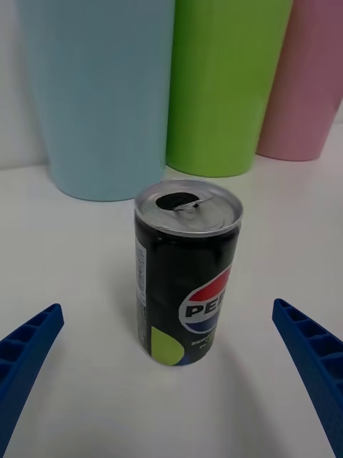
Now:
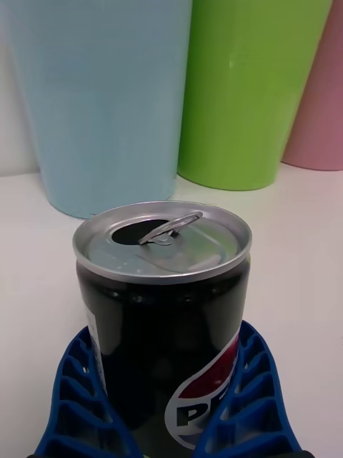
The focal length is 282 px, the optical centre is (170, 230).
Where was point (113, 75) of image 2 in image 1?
[113, 82]
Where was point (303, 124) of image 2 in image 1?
[273, 121]
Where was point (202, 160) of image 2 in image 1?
[187, 152]
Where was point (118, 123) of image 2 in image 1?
[117, 120]
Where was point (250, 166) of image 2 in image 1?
[227, 156]
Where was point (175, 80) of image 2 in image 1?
[162, 85]
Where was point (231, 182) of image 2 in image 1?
[212, 170]
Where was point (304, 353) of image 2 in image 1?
[262, 287]
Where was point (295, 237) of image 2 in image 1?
[263, 212]
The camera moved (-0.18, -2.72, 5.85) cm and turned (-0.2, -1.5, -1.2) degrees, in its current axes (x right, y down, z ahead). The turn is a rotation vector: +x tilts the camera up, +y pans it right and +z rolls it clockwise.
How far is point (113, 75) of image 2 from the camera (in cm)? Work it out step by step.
In image 1: (113, 82)
Lens distortion: small
With the camera's turn undone = (113, 82) rotated by (0.2, 1.5, 1.2) degrees = (124, 80)
Shift in x = 124 - 113 = 11 px
Pixels from centre = 124 - 170 = -46 px
Depth = (focal length × move right - pixels from centre × move ahead) / shift = (282 × (-0.18) - (-46) × 5.85) / 11 = (-50.76 - (-269.1)) / 11 = 218.34 / 11 = 19.8 cm
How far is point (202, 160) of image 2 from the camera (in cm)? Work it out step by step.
In image 1: (187, 152)
Lens distortion: small
With the camera's turn undone = (187, 152) rotated by (0.2, 1.5, 1.2) degrees = (196, 151)
Shift in y = 151 - 160 = -9 px, too small to triangulate
Estimated depth ≈ 33.6 cm
